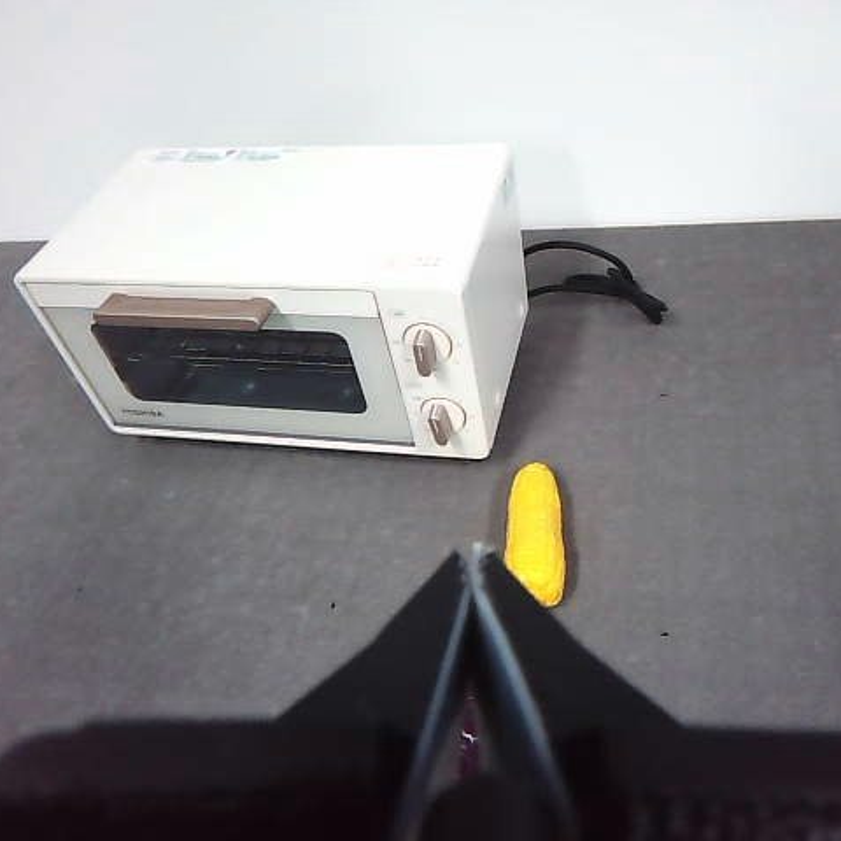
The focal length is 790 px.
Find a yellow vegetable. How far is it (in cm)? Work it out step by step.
Position in the image: (537, 551)
Edge pixels: (507, 534), (561, 534)
Span in pixels = 561 - 507 = 54 px
Actual span ~ 4.1 cm
Depth = focal length * actual span / span in pixels = 790 * 4.1 / 54 = 60.0 cm
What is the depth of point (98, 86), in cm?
89.2
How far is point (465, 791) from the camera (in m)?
0.103
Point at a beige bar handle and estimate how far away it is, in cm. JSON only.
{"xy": [123, 310], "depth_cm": 58.4}
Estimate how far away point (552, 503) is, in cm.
61.1
